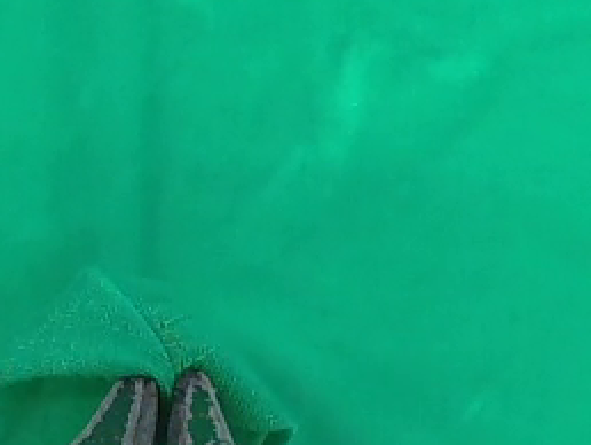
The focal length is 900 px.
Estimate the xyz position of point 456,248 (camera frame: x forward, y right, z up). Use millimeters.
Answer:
(319, 55, -10)

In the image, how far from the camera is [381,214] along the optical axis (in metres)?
0.31

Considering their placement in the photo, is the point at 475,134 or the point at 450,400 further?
the point at 475,134

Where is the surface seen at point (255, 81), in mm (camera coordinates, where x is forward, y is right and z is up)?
(299, -14, 46)

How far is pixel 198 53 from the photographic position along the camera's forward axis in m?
0.29

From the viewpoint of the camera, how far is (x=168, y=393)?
13.1 centimetres

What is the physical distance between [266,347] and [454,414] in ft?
0.23

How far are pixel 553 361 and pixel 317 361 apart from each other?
91 millimetres

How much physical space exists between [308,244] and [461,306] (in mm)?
60

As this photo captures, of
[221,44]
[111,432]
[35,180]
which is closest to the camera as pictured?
[111,432]

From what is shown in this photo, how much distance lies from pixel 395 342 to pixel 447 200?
54mm

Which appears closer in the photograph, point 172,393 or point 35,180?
point 172,393

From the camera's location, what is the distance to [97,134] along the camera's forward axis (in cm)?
27.5

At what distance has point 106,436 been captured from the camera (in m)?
0.11

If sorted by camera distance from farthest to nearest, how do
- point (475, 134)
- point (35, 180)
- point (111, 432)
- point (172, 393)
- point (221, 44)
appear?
point (475, 134)
point (221, 44)
point (35, 180)
point (172, 393)
point (111, 432)

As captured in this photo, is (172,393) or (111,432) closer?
(111,432)

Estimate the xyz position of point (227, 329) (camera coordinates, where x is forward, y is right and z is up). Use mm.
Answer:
(281, -21, -34)

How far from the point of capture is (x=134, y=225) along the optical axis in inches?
10.80

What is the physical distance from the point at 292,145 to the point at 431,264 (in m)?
0.06

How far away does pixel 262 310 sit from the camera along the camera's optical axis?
0.941ft

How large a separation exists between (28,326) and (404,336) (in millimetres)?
125

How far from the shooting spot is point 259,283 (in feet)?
0.94

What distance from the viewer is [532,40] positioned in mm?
346
